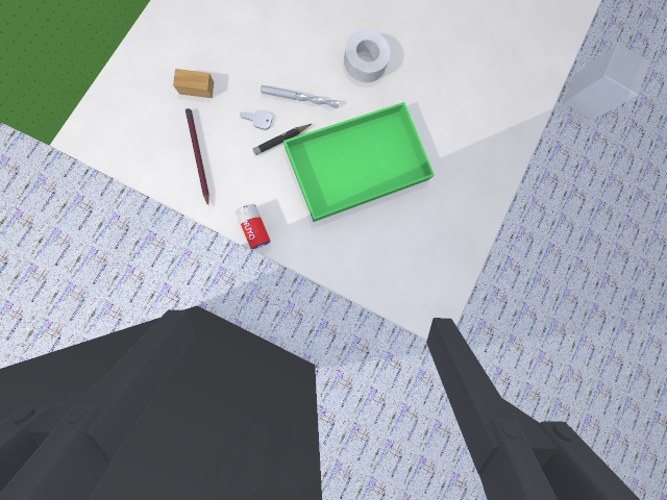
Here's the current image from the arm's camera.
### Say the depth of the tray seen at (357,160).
347mm.

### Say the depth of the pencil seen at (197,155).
323mm.

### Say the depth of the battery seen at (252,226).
304mm.

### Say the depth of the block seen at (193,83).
321mm.

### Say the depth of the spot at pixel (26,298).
1070mm.

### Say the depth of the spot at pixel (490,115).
374mm.

